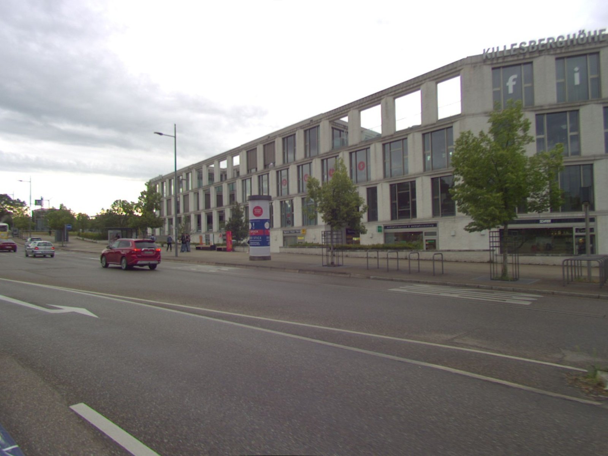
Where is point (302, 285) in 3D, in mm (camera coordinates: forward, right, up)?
(14009, -73, -2058)

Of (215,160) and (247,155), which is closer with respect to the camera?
(247,155)

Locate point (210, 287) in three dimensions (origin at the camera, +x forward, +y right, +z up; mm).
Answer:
(12600, -3166, -1952)

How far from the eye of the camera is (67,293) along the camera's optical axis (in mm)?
10314

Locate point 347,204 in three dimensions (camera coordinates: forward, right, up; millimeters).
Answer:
(19140, 2143, 1152)

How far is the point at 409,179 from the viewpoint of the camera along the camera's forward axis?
1369 inches

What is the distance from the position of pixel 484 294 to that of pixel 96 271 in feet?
59.0

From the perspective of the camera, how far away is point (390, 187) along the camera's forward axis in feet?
120

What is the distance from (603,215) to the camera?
28178 millimetres

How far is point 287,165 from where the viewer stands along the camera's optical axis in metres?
47.5

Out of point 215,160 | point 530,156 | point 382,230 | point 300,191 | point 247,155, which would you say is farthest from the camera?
point 215,160

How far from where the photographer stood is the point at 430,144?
110ft

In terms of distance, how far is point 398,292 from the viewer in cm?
1232

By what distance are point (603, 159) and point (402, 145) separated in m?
14.4

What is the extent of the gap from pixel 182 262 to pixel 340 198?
12643 mm

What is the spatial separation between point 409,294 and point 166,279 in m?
9.38

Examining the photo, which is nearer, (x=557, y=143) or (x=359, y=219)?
(x=557, y=143)

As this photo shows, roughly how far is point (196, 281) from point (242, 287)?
2.91 metres

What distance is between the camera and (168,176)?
76968 millimetres

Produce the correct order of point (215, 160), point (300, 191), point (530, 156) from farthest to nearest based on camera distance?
point (215, 160), point (300, 191), point (530, 156)

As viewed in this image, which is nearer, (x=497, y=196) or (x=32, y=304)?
(x=32, y=304)

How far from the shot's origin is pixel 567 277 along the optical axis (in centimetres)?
1597

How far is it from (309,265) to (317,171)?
2432 cm
